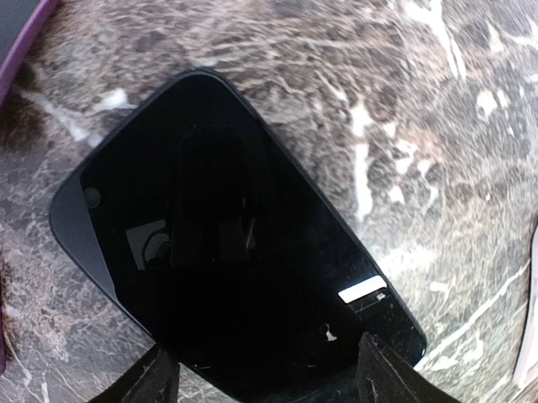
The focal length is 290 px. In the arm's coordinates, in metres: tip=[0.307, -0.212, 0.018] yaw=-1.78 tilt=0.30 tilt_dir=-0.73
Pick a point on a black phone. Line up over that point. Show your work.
Black phone: at (191, 216)
Spot straight below the gripper: (267, 351)
Gap right in the image ≈ -0.022 m
Gap up in the image ≈ 0.051 m
Image right, in the arm's axes = (cos(yaw), sin(yaw)) = (cos(-1.78), sin(-1.78)) = (-0.208, -0.978)
Image up, in the arm's axes = (-sin(yaw), cos(yaw)) = (0.978, -0.208)
Move = gap right · image right + gap up · image up = -0.022 · (-0.208, -0.978) + 0.051 · (0.978, -0.208) = (0.054, 0.011) m
New position = tip + move = (0.307, -0.212) + (0.054, 0.011) = (0.361, -0.201) m
Distance to move = √(0.054² + 0.011²) = 0.055 m
Lined up to begin with (within 0.02 m)? 0.055 ≥ 0.02, so no
